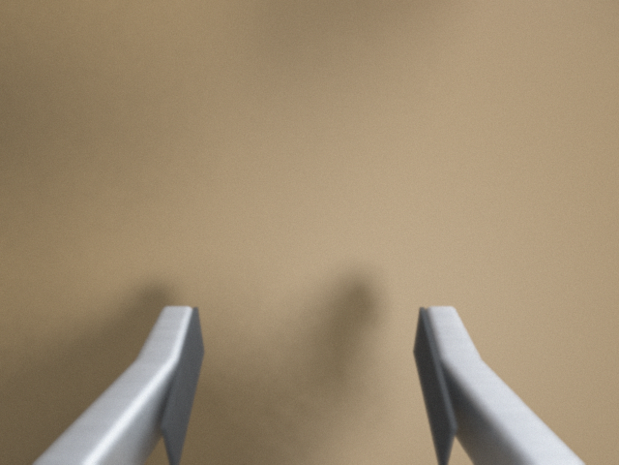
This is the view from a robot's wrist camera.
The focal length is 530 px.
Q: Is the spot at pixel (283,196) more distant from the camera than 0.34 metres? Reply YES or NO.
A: NO.
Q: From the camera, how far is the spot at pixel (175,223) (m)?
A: 0.143
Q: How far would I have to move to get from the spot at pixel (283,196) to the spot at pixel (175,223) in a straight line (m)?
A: 0.030
